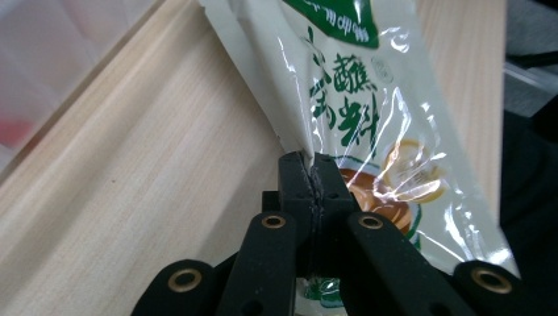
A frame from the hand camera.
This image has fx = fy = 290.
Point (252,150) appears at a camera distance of 12.8cm.
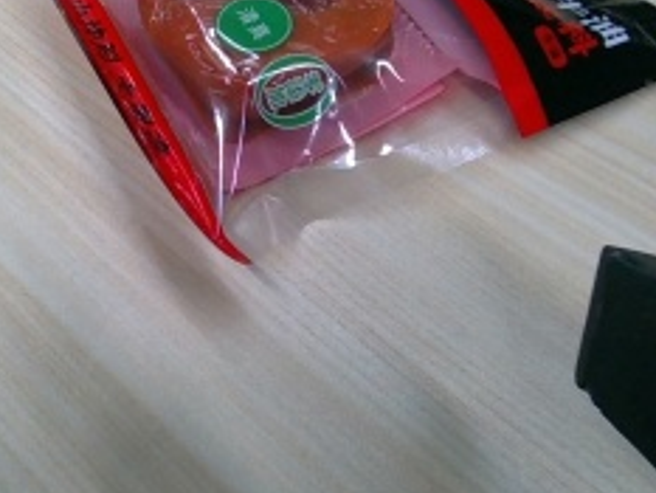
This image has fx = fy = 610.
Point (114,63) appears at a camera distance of 12.9cm.
